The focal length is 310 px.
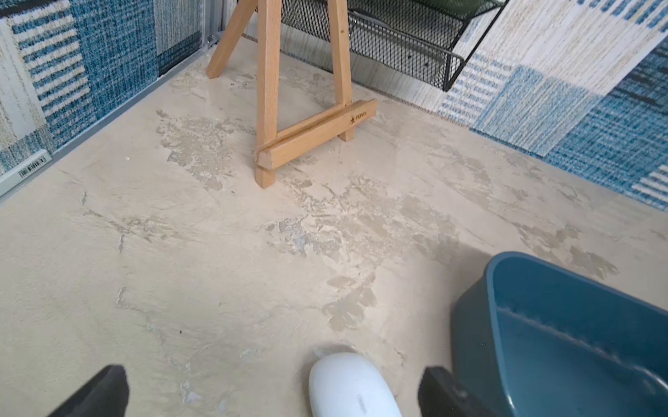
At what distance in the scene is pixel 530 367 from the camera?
31.1 cm

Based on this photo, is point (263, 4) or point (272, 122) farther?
point (272, 122)

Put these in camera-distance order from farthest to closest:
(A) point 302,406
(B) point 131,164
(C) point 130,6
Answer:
(C) point 130,6, (B) point 131,164, (A) point 302,406

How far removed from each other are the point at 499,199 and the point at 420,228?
0.507ft

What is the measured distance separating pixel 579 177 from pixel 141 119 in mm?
669

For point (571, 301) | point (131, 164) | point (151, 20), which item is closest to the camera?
point (131, 164)

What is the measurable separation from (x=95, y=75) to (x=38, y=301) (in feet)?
0.918

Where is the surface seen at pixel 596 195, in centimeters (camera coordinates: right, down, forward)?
(39.4, -2.0, 56.1)

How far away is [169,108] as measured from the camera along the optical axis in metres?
0.359

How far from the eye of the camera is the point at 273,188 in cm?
33.9

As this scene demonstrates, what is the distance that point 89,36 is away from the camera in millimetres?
311

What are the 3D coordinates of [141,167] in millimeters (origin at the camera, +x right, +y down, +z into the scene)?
(-204, -41, 294)

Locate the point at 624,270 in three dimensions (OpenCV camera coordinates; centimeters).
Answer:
(34.9, 7.2, 45.7)

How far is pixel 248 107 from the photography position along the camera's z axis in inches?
16.32

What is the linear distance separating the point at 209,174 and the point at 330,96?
256mm

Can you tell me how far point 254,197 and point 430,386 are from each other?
0.830ft

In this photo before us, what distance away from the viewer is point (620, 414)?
31.5cm

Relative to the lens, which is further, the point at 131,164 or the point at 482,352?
the point at 131,164

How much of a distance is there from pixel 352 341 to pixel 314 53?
463mm

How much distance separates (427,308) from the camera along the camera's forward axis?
316mm

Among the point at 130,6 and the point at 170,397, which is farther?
the point at 130,6

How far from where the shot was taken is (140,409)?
0.183m

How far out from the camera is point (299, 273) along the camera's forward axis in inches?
11.30
